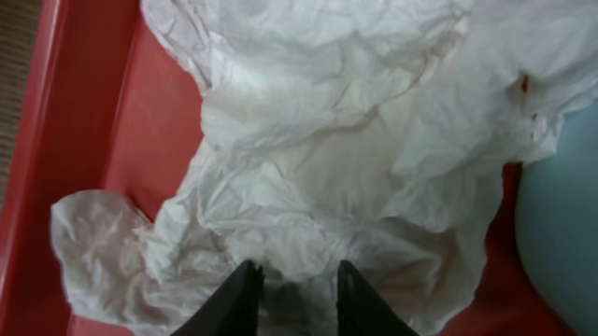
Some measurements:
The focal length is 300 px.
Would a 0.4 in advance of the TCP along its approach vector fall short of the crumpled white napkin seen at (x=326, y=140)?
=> Yes.
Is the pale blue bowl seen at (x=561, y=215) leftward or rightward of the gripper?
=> Right.
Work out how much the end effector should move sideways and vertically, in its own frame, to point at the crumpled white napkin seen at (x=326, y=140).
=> Right: 0.4 in and up: 1.5 in.
